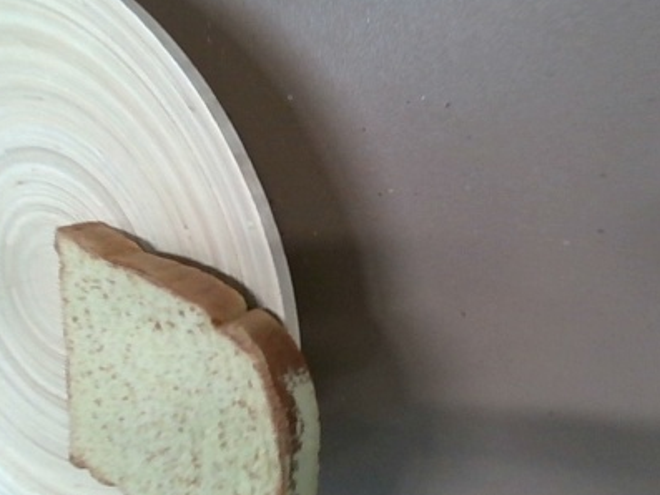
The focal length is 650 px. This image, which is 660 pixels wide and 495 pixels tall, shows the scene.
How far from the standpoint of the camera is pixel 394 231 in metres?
0.231

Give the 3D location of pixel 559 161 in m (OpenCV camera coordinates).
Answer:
(0.071, -0.026, 0.200)

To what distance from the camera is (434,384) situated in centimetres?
23.6

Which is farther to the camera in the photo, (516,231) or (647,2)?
(516,231)

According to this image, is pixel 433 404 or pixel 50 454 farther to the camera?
pixel 50 454

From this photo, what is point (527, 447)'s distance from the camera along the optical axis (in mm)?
224

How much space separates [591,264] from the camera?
7.95 inches

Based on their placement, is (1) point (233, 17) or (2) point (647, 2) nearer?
(2) point (647, 2)

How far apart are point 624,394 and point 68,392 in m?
0.232

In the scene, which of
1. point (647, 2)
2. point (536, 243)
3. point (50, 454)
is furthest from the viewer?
point (50, 454)

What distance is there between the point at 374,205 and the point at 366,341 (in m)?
0.053

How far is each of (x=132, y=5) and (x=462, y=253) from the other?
0.142m

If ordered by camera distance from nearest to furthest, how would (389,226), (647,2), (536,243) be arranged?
1. (647,2)
2. (536,243)
3. (389,226)

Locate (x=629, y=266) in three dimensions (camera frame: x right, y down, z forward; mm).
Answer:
(92, 6, 197)

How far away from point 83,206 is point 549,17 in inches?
8.19

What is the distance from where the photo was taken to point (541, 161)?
0.203 meters

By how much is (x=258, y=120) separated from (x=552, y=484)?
0.563 ft

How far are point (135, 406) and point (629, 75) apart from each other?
0.695 ft

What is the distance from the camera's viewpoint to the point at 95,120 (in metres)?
0.274

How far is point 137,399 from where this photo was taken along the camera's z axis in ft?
0.836

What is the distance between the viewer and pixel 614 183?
19.4cm

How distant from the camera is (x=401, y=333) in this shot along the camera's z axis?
238mm

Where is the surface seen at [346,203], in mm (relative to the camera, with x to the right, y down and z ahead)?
(6, -16, 238)
